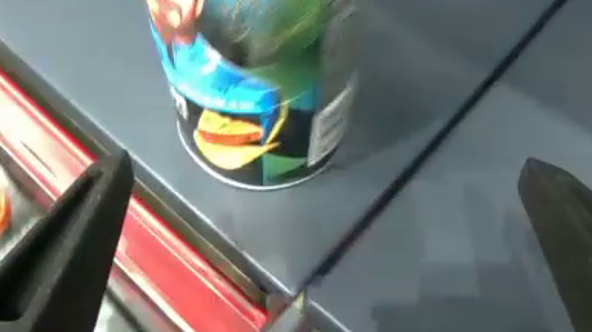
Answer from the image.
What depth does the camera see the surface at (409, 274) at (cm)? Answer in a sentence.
Seen from the camera, the surface at (409, 274) lies at a depth of 18.4 centimeters.
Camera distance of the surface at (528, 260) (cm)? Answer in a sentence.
The range from the camera to the surface at (528, 260) is 18.7 centimeters.
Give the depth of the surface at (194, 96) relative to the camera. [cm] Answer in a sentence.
In camera coordinates, the surface at (194, 96) has a depth of 15.5 centimeters.
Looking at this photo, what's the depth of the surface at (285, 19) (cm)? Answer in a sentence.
The depth of the surface at (285, 19) is 12.5 centimeters.
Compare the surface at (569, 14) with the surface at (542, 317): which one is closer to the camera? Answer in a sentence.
The surface at (569, 14) and the surface at (542, 317) differ in depth, and the closer of them is the surface at (542, 317).
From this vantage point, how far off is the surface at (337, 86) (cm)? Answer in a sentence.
The camera sees the surface at (337, 86) at a depth of 15.9 centimeters.
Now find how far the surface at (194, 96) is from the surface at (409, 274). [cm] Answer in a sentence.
From the surface at (409, 274) to the surface at (194, 96) it is 9.9 centimeters.
